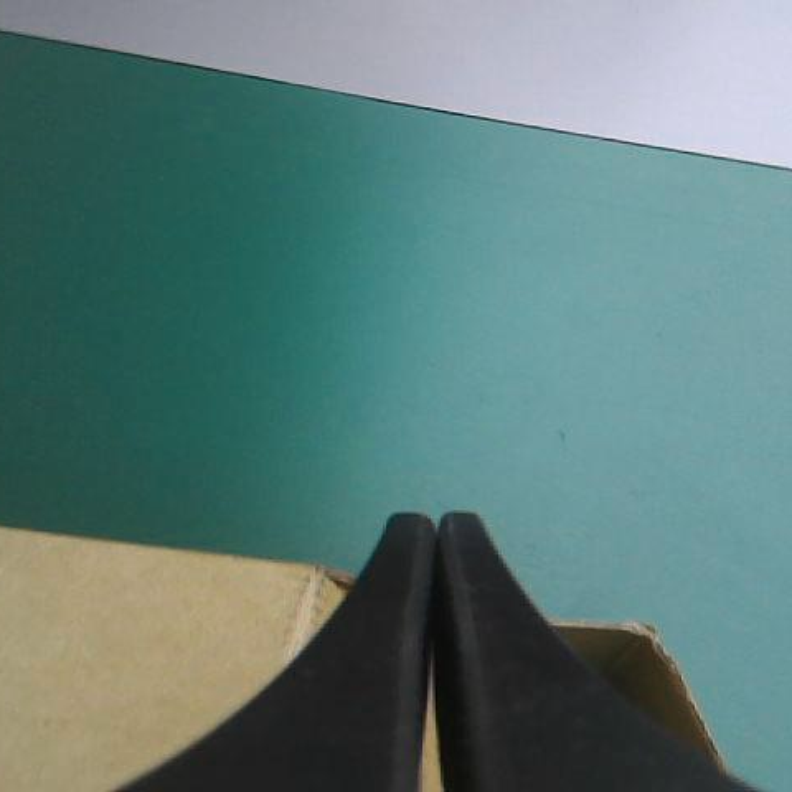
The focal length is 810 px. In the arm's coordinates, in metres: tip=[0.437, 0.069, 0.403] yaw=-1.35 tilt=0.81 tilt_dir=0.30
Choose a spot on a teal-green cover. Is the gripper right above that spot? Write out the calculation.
Teal-green cover: pixel (220, 312)
Spot straight below the gripper: (468, 697)
Error right in the picture ≈ -0.155 m
Error up in the picture ≈ 0.220 m
Picture right, in the arm's axes = (cos(yaw), sin(yaw)) = (cos(-1.35), sin(-1.35)) = (0.219, -0.976)
Picture up, in the arm's axes = (-sin(yaw), cos(yaw)) = (0.976, 0.219)
Move = error right × picture right + error up × picture up = -0.155 × (0.219, -0.976) + 0.220 × (0.976, 0.219) = (0.181, 0.199) m
New position = tip + move = (0.437, 0.069) + (0.181, 0.199) = (0.618, 0.268) m
Distance to move = √(0.181² + 0.199²) = 0.269 m
Lined up (within 0.02 m)? 0.269 ≥ 0.02, so no
